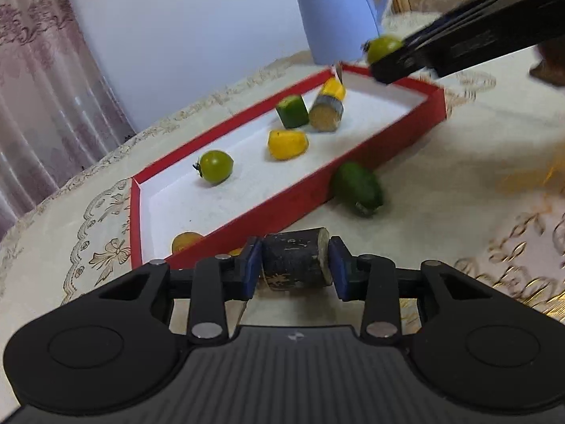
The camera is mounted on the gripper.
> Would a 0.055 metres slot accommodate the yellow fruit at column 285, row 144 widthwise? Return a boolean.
true
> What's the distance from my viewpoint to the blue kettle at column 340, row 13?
0.490 metres
